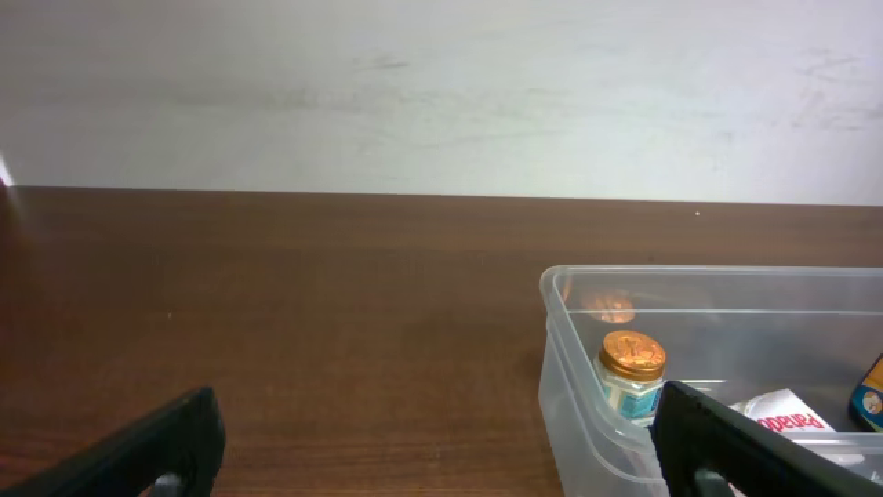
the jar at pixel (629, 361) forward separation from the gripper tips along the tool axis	14 centimetres
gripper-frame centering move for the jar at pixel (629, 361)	11 centimetres right and 10 centimetres down
